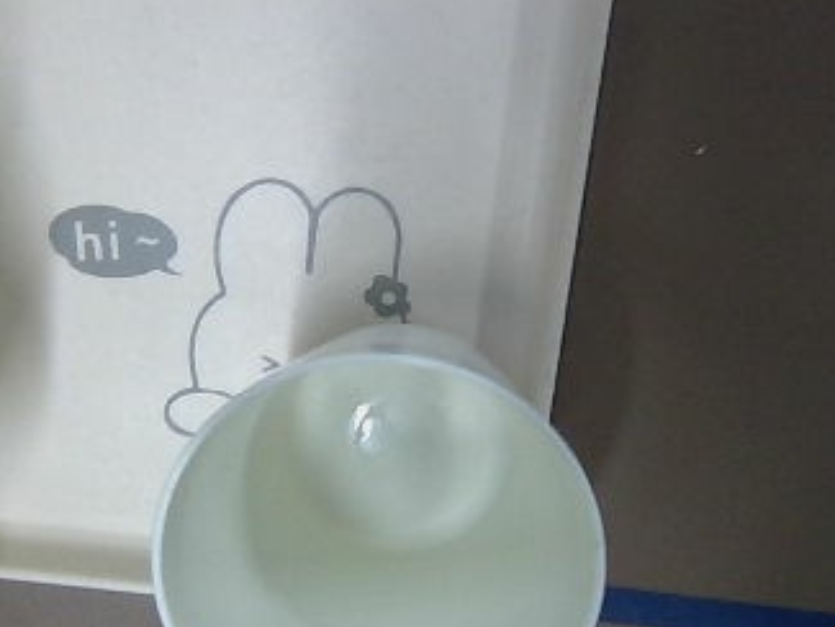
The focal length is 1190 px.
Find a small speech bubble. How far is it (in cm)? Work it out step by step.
Pixel: (109, 240)
Endpoints: (52, 241), (175, 241)
Span in pixels = 175 - 52 = 123 px
Actual span ~ 2.8 cm
Depth = focal length * actual span / span in pixels = 1190 * 2.8 / 123 = 27.1 cm
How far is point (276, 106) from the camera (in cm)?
26.4
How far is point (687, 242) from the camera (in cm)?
27.7
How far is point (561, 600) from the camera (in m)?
0.220
